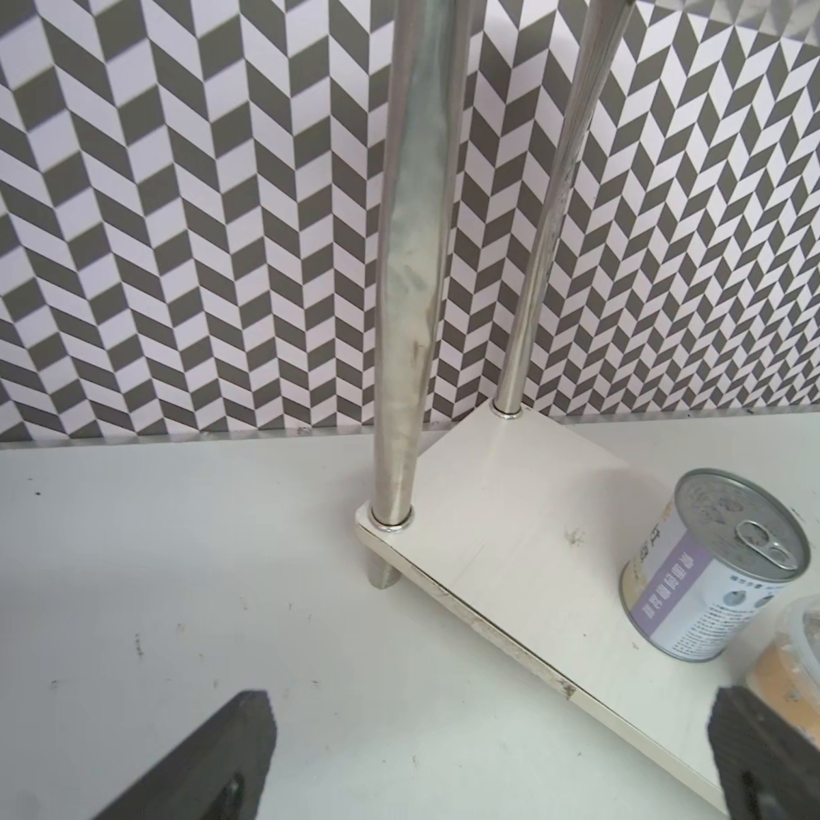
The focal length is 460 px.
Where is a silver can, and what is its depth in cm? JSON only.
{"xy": [712, 568], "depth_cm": 24.7}
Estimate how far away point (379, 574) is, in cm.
33.3
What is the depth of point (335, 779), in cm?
25.7
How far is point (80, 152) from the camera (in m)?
0.288
